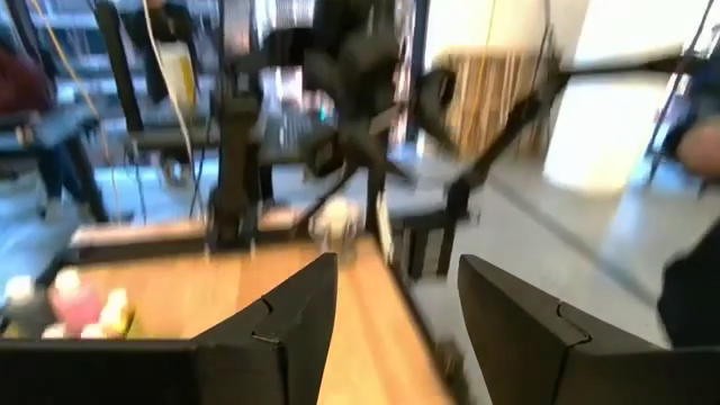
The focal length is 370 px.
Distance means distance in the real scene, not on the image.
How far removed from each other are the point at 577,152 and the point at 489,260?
165.6cm

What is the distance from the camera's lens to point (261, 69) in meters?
0.50

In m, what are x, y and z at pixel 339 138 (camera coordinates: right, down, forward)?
(-0.022, -0.062, 0.335)

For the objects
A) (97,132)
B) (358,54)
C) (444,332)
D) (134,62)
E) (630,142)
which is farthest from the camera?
(630,142)

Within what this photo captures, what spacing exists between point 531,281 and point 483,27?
2535 millimetres

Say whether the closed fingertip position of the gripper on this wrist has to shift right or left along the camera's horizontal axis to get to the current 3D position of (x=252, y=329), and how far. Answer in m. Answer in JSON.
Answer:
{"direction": "left", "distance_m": 0.029}

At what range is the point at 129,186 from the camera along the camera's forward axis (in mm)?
2974

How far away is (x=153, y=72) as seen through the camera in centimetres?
138.0

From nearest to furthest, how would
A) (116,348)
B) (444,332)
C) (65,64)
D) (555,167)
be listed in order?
(116,348) < (444,332) < (65,64) < (555,167)

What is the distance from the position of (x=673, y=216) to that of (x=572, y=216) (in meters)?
0.85

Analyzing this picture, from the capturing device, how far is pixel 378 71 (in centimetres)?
33.8

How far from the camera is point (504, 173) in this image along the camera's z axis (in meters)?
3.65

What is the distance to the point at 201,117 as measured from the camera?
4.449 ft

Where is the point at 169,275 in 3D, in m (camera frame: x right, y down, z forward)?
(-0.431, 0.153, 0.804)

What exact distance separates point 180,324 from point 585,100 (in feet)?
11.36

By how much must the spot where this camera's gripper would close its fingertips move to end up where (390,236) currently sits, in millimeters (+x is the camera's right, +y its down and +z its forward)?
(58, 56, 790)

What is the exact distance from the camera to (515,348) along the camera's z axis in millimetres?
73

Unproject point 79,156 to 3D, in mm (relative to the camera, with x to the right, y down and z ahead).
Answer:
(-1591, -276, 2017)

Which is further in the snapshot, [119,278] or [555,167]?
[555,167]

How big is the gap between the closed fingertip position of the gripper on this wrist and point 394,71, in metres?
0.29

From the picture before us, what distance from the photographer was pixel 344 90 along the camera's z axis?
36.6 cm

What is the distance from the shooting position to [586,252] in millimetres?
2457

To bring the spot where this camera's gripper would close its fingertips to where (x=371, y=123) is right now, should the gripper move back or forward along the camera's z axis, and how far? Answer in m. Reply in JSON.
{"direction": "forward", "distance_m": 0.253}

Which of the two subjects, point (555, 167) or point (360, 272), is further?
point (555, 167)

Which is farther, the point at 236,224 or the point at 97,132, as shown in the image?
the point at 97,132

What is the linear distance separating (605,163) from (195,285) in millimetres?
3501

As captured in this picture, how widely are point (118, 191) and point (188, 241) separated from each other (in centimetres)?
251.6
